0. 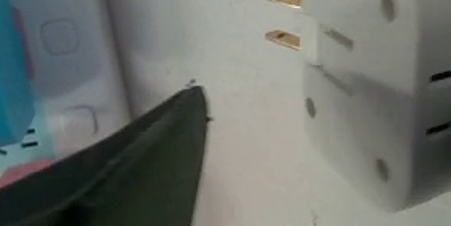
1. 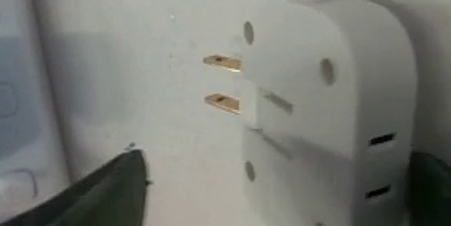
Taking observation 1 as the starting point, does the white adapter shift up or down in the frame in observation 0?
Up.
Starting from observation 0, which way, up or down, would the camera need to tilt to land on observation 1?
Up.
